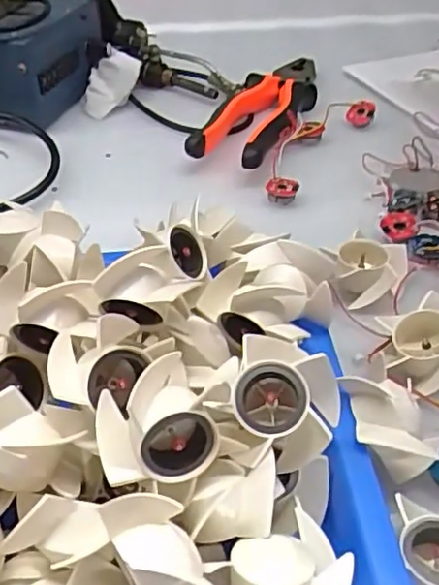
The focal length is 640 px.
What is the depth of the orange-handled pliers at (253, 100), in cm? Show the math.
Edges: (297, 59), (200, 158)
Actual span parallel to the image plane: about 9.9 cm
Apparent span = sqrt((297 - 200)^2 + (158 - 59)^2) = 139 px
Distance from the camera = focal length * actual span / apparent span = 640 * 9.9 / 139 = 45.6 cm
